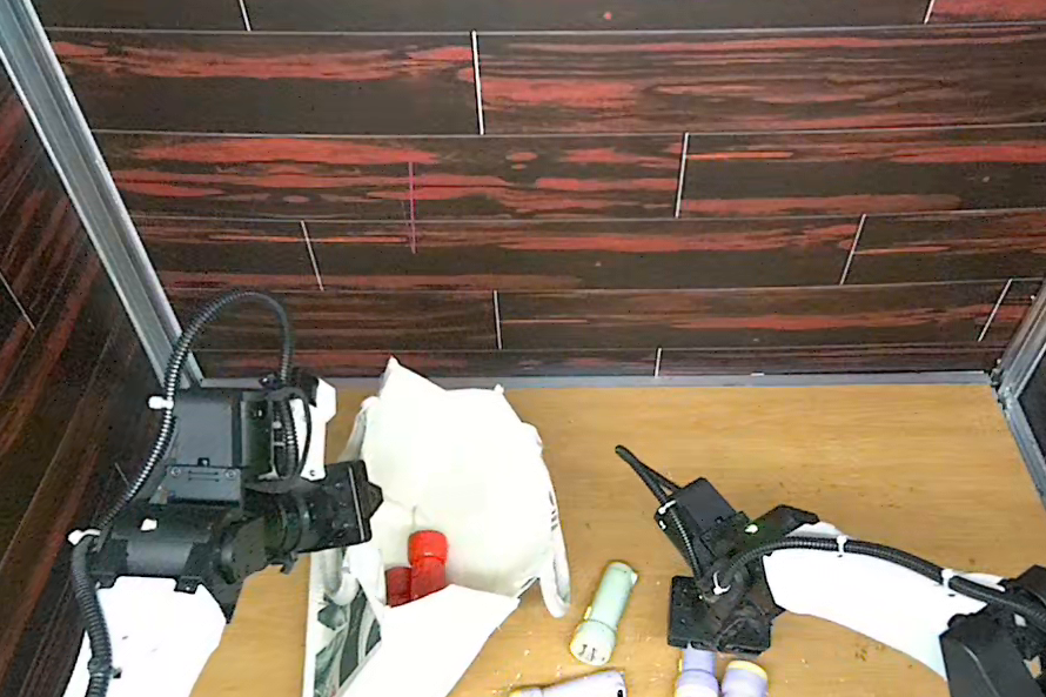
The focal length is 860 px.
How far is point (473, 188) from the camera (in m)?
0.977
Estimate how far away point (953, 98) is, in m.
0.921
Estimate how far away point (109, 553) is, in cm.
50.6
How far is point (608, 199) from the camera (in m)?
1.012
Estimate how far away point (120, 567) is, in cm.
50.0
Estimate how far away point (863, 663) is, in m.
0.955
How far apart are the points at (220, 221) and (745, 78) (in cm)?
63.2
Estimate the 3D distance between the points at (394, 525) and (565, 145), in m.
0.473
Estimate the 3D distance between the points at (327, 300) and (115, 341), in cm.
26.5
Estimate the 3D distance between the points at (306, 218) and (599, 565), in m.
0.542
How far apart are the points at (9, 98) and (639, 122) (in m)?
0.651
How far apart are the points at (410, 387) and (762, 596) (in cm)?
38.6
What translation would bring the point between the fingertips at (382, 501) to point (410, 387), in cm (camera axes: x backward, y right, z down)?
-6.8, 1.4, -10.8
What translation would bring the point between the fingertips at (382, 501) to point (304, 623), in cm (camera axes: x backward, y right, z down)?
-14.7, -11.2, 13.6
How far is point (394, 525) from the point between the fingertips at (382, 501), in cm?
24.4
